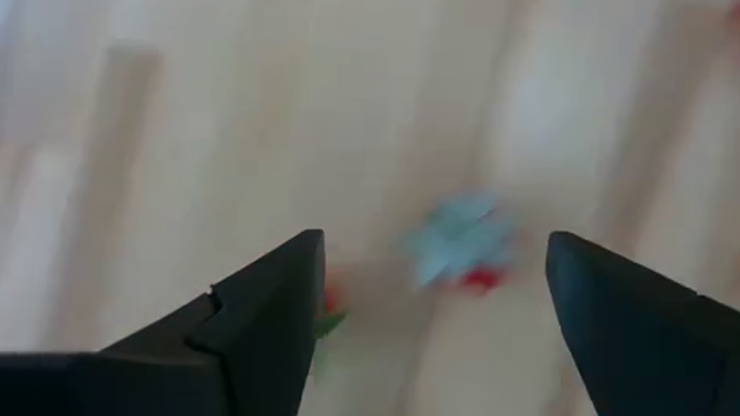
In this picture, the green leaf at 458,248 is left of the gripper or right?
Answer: right
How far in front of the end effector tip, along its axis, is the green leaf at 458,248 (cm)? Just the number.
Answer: 9
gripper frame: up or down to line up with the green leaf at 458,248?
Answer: down
